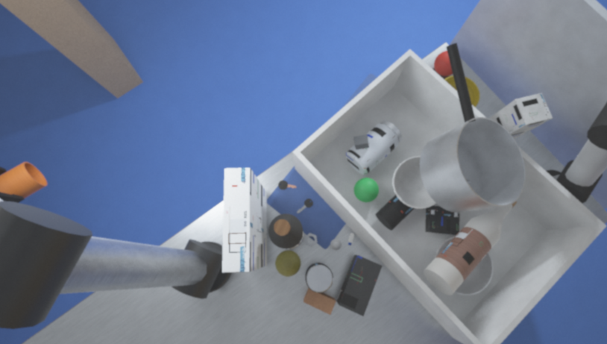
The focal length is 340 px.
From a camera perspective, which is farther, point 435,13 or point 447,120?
point 435,13

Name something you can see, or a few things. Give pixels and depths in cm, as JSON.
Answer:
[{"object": "bottle", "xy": [466, 251], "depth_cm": 77.1}, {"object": "pot", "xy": [477, 158], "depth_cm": 86.5}, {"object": "box", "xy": [244, 221], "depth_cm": 64.8}, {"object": "mug", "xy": [20, 180], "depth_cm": 77.3}]

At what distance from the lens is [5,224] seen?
1.144 feet

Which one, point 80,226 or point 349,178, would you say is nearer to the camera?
point 80,226

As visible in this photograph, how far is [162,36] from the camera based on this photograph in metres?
1.794

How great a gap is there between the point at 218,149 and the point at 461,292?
1212 millimetres

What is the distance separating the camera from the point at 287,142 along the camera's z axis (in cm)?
165.1

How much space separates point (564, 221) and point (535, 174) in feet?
0.517

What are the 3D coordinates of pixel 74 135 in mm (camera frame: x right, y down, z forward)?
(-1133, -181, 1671)

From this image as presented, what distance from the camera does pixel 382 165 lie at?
0.961m

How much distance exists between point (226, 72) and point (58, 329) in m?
1.288

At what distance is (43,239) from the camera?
0.357 metres

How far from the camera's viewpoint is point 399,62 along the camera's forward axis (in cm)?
85.0

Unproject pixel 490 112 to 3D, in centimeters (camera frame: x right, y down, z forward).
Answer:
(55.0, -17.5, 99.8)

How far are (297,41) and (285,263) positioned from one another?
130.8 cm

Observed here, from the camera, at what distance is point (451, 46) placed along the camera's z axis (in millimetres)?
730

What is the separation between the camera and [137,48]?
1778 mm

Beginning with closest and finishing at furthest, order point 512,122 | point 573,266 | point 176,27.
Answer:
point 512,122 < point 573,266 < point 176,27
